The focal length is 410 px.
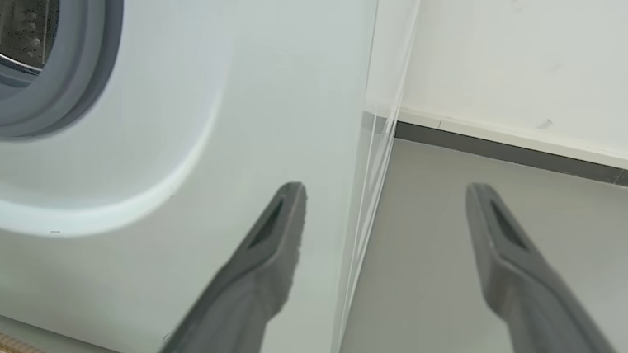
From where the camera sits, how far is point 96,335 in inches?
18.88

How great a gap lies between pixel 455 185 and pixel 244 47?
2.224ft

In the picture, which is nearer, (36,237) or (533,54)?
(36,237)

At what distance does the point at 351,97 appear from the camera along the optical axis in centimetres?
19.6

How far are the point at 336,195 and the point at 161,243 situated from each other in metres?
0.154

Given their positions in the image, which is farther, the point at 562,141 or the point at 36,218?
the point at 562,141

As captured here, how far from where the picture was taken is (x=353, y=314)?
22.67 inches

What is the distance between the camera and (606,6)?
24.22 inches

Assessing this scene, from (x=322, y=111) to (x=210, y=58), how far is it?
0.224 ft

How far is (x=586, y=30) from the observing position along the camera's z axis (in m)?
0.648

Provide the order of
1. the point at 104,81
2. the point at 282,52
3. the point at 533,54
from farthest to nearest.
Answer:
the point at 533,54
the point at 104,81
the point at 282,52

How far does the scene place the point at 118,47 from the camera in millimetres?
248

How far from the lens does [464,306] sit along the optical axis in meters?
0.583

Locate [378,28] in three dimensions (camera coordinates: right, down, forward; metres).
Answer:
(0.029, -0.068, 0.183)

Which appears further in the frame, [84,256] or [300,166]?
[84,256]

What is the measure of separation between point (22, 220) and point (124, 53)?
212 mm

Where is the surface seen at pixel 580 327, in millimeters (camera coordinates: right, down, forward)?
(46, 26, 64)

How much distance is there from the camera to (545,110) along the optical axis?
0.757 meters

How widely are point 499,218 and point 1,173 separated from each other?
401 millimetres

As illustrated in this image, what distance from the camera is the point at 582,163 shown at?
0.792m

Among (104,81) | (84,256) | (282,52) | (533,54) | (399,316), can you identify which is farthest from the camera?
(533,54)

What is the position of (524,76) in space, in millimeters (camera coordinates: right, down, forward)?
(405, -196, 733)
